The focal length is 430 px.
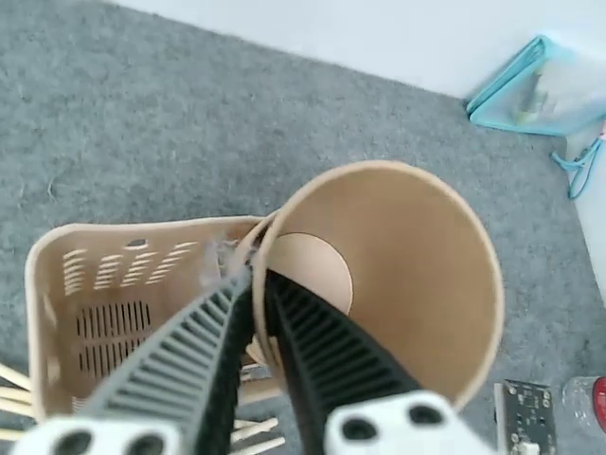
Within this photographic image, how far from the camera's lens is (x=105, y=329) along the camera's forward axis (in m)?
0.292

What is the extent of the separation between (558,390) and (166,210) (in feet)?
1.583

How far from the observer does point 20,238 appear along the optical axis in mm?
302

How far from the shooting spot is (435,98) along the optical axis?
54.7cm

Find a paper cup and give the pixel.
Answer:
(398, 276)

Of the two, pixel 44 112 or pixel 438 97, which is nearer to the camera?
pixel 44 112

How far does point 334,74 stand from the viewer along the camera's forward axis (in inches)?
19.00

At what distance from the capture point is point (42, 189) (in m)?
0.316

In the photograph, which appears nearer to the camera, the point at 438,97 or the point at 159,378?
the point at 159,378

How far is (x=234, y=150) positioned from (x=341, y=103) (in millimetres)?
146

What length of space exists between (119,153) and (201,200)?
7.4 centimetres

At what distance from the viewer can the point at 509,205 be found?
0.554 meters

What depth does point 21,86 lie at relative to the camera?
333 millimetres

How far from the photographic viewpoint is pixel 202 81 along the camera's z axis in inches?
16.04

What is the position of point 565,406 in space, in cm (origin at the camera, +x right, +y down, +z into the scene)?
(30.7, 20.4, 49.6)

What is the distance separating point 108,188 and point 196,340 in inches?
10.78

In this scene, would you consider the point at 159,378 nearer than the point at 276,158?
Yes

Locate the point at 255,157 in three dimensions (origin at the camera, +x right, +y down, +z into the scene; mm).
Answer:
(-44, -69, 409)
